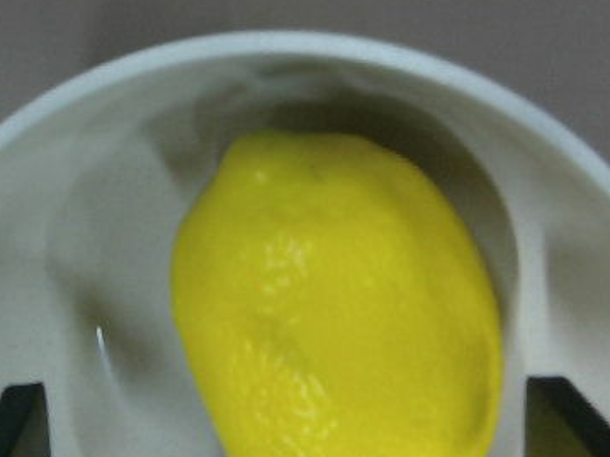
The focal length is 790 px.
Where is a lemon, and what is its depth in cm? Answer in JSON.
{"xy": [338, 327], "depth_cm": 15.1}
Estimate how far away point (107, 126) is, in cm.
17.8
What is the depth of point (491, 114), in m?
0.144
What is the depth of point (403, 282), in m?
0.153
